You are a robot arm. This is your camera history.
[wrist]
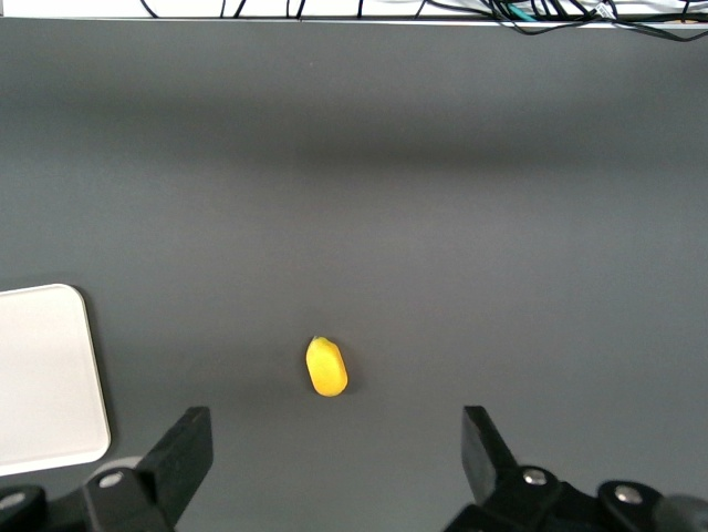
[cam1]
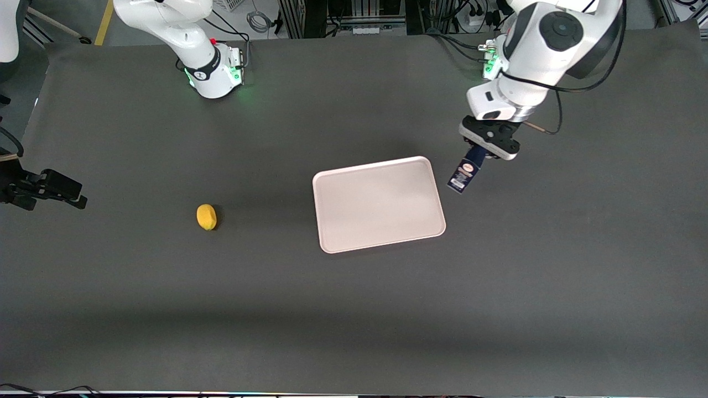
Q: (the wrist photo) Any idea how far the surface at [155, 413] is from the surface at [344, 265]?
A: Approximately 35 centimetres.
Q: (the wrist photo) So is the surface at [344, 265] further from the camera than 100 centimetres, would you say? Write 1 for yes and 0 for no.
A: 0
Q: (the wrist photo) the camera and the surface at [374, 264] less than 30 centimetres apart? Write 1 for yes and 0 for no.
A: 0
